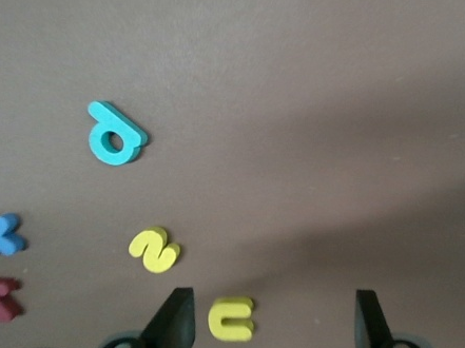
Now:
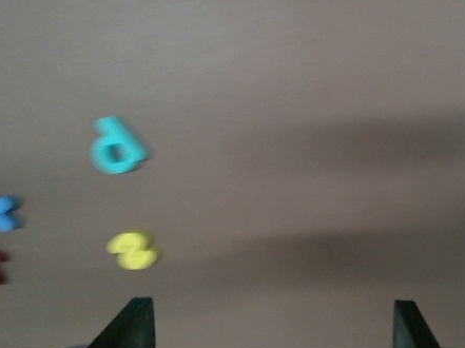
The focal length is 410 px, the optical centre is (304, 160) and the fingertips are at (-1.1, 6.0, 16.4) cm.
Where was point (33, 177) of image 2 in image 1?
[30, 187]
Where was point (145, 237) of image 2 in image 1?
[166, 233]
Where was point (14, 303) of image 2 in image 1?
[38, 332]
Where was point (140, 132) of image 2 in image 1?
[138, 113]
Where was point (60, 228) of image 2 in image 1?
[71, 239]
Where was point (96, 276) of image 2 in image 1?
[120, 286]
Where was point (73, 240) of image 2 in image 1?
[87, 251]
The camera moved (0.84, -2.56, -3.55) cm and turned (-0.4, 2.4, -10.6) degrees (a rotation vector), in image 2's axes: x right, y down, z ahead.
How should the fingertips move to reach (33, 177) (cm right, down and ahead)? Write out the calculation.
Same point in image 1: (30, 187)
Lens distortion: small
Without the rotation = (30, 187) rotated by (0.4, -2.4, 10.6) degrees = (4, 131)
Disparity in y = 131 - 177 = -46 px
Pixels from centre = 131 - 160 = -29 px
Depth = (focal length × move down - pixels from centre × move ahead) / disparity = (410 × (-2.56) - (-29) × (-3.55)) / (-46) = (-1049.6 - 102.95) / (-46) = -1152.55 / (-46) = 25.1 cm
Right of the camera ≈ -16.9 cm
Down from the camera ≈ 1.0 cm
Offset = (right, down, depth) - fingertips = (-16.9, 1.0, 25.1) - (-1.1, 6.0, 16.4) = (-15.8, -5.0, 8.7) cm
Between the fingers? no
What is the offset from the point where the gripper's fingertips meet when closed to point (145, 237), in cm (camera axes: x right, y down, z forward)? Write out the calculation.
Same point in image 1: (166, 233)
Lens distortion: small
Without the rotation = (166, 233) rotated by (0.4, -2.4, 10.6) degrees = (136, 203)
Disparity in y = 203 - 237 = -34 px
Pixels from centre = 203 - 160 = 43 px
Depth = (focal length × move down - pixels from centre × move ahead) / disparity = (410 × (-2.56) - 43 × (-3.55)) / (-34) = (-1049.6 - (-152.65)) / (-34) = -896.95 / (-34) = 26.4 cm
Right of the camera = (x - centre x) × depth / focal length = (145 - 304) × 26.4 / 410 = -10.2 cm
Down from the camera = (y - centre y) × depth / focal length = (237 - 160) × 26.4 / 410 = 5.0 cm
Offset = (right, down, depth) - fingertips = (-10.2, 5.0, 26.4) - (-1.1, 6.0, 16.4) = (-9.1, -1.0, 10.0) cm
Between the fingers? no
